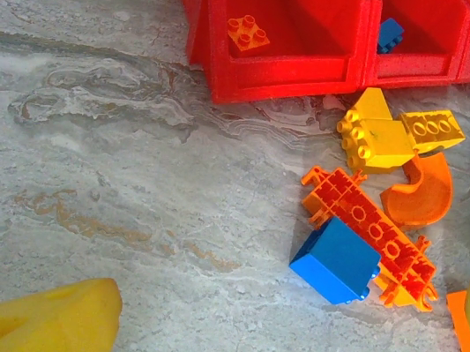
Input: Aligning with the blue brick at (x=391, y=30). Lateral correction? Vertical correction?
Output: 3.7 inches right, 1.9 inches up
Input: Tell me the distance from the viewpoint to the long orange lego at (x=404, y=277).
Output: 8.6 inches
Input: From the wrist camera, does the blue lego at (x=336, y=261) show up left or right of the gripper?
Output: right
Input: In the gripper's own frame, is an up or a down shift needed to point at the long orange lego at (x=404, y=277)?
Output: down
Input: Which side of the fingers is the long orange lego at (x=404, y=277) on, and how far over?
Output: 2.8 inches right
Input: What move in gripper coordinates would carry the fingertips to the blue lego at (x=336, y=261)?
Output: 1.0 inches right, 2.4 inches down, 3.4 inches forward
